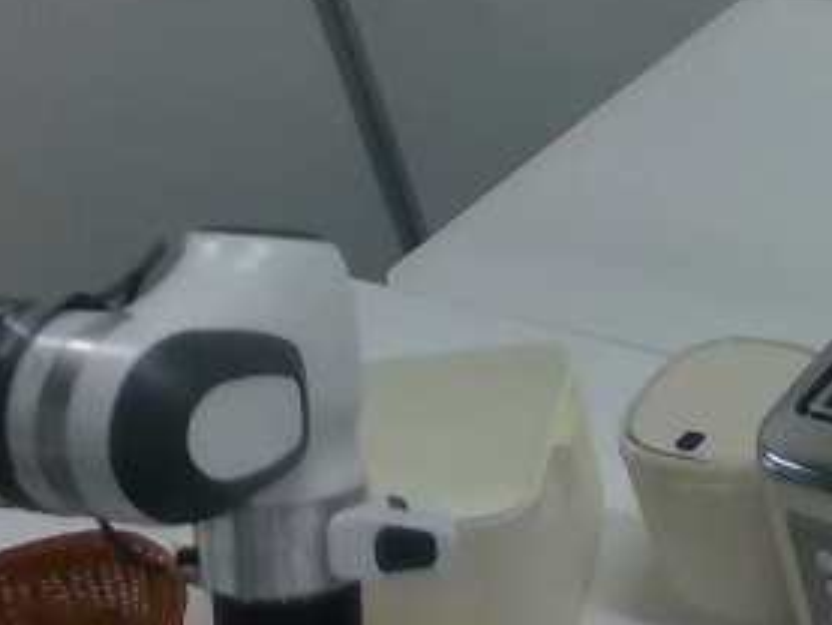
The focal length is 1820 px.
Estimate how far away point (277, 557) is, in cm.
89.5
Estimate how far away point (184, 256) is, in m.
0.874
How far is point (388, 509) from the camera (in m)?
0.930
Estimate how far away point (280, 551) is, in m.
0.894
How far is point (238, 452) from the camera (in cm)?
82.8
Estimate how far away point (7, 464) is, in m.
0.827
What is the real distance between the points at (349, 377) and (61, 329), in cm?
14.2
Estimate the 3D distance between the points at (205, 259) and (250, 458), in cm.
10.2
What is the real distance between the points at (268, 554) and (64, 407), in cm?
13.6
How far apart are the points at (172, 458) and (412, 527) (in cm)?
15.4
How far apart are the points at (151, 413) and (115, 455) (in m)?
0.024
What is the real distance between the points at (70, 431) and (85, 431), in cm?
0.9
